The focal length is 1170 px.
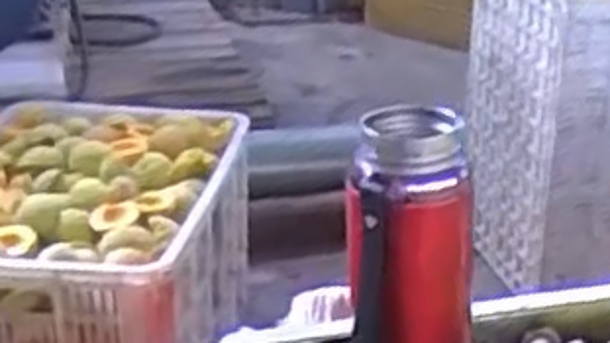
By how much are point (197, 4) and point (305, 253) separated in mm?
1012

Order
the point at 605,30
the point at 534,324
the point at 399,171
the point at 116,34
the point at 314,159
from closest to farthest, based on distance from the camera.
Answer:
1. the point at 399,171
2. the point at 534,324
3. the point at 605,30
4. the point at 314,159
5. the point at 116,34

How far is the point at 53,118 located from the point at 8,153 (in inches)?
3.98

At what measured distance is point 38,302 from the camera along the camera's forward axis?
4.112ft

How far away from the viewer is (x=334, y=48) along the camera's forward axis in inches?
103.99

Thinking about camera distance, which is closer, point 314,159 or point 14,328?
point 14,328

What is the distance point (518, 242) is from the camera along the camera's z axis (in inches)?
63.34

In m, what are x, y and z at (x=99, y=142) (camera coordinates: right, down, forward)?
(-0.258, -0.037, 1.501)

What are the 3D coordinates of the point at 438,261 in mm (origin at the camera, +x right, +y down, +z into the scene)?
(81, 55, 702)

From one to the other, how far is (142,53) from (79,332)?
124.0cm

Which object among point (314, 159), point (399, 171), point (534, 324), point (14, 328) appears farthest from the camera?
point (314, 159)

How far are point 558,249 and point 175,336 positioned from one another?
59.8 centimetres

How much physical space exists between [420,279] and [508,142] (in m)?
0.908

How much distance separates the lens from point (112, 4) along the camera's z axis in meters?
2.683

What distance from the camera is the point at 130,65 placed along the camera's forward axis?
2.403m

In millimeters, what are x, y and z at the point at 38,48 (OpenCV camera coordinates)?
(-460, -214, 2083)

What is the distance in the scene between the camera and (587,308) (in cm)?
84.2

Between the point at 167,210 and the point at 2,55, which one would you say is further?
the point at 2,55

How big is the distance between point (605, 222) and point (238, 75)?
0.816 m

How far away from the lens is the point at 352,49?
262.5 cm

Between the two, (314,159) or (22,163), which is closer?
(22,163)

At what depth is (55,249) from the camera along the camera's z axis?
1.252m

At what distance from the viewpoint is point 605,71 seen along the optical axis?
4.838 feet
